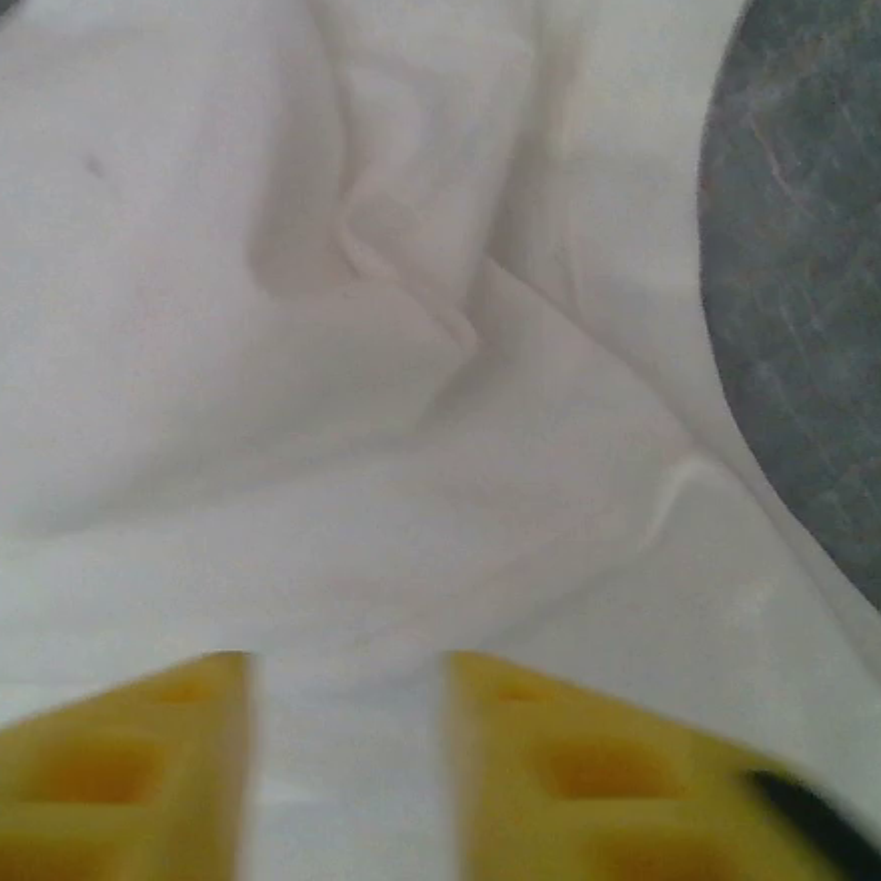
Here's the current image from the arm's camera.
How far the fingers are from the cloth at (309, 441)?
2.7 inches.
